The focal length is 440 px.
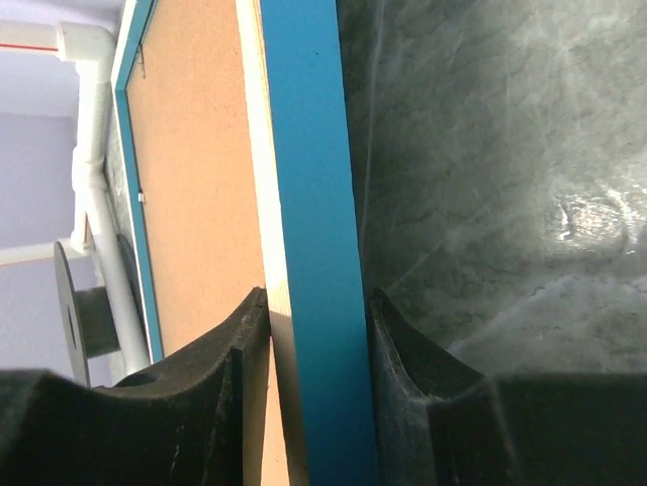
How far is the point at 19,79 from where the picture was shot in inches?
23.60

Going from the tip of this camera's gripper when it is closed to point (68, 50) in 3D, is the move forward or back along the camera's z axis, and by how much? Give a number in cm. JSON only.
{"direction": "forward", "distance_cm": 25.6}

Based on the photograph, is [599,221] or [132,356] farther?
[132,356]

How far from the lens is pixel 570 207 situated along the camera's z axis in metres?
0.102

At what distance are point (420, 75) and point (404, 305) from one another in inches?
3.00

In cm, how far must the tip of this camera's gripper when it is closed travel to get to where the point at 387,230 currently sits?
3.2

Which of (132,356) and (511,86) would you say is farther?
(132,356)

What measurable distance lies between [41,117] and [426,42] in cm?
81.3

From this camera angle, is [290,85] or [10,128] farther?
[10,128]

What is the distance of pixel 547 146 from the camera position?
0.105m

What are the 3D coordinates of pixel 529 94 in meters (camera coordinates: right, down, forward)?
(0.051, -0.037, 0.107)

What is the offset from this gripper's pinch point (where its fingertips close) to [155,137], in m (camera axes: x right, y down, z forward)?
(-0.119, -0.093, 0.164)

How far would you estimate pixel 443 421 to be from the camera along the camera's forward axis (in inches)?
1.78

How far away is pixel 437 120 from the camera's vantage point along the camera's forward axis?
0.131 meters

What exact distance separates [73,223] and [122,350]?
0.418 meters

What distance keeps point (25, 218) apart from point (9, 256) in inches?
2.60

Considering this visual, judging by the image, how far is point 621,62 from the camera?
3.52 inches

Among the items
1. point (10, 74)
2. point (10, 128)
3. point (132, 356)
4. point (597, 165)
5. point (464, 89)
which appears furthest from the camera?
point (10, 128)

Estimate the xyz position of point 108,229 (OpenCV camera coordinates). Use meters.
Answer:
(-0.244, -0.016, 0.507)

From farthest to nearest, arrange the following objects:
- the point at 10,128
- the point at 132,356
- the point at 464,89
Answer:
the point at 10,128, the point at 132,356, the point at 464,89

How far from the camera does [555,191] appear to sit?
0.105 metres

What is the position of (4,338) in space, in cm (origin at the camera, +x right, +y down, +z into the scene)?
(-50.7, 15.2, 71.5)

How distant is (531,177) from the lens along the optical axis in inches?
4.31

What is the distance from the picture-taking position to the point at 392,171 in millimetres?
150

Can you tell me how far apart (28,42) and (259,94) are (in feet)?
1.359

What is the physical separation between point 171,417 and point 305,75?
78 millimetres

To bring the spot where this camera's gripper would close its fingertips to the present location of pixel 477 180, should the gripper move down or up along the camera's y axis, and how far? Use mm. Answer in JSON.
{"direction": "up", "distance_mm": 36}
